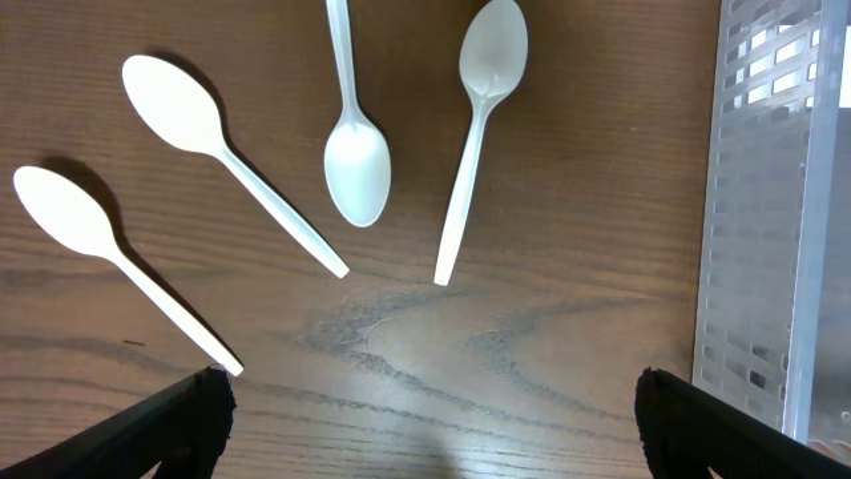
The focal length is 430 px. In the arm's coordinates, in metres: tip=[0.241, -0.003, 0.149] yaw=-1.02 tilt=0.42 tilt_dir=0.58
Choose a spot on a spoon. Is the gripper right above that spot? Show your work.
Spoon: pixel (173, 101)
Where the gripper would land: (430, 288)
Error right in the image ≈ -0.147 m
Error up in the image ≈ 0.106 m
Image right, in the arm's axes = (cos(yaw), sin(yaw)) = (cos(-1.02), sin(-1.02)) = (0.523, -0.852)
Image up, in the arm's axes = (-sin(yaw), cos(yaw)) = (0.852, 0.523)
Move = error right × image right + error up × image up = -0.147 × (0.523, -0.852) + 0.106 × (0.852, 0.523) = (0.013, 0.181) m
New position = tip + move = (0.241, -0.003) + (0.013, 0.181) = (0.254, 0.178) m
Length of the move = √(0.013² + 0.181²) = 0.181 m
Lined up (within 0.02 m)? 0.181 ≥ 0.02, so no
